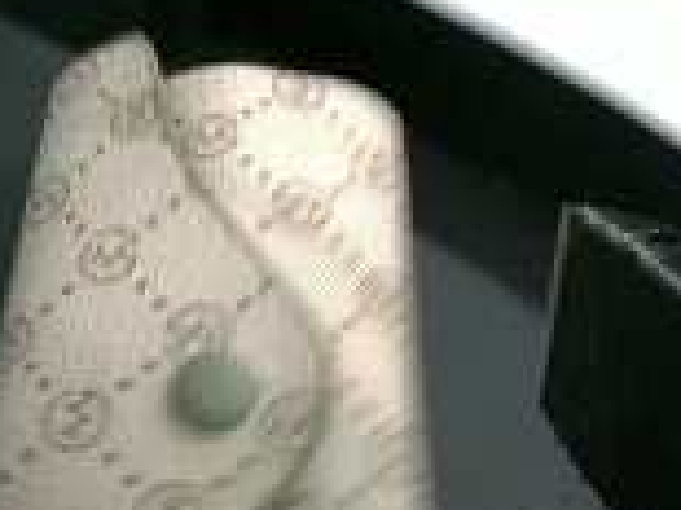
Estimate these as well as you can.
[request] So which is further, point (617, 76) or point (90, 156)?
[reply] Farther: point (617, 76)
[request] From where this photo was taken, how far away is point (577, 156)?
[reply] Roughly 6.9 inches from the viewpoint.
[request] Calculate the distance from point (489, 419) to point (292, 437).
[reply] ~2.3 inches
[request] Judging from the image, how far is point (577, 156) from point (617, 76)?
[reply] That's roughly 2.7 inches.
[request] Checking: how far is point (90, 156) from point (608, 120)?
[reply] Estimated: 3.4 inches.
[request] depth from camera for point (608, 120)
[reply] Point (608, 120) sits about 6.7 inches away.
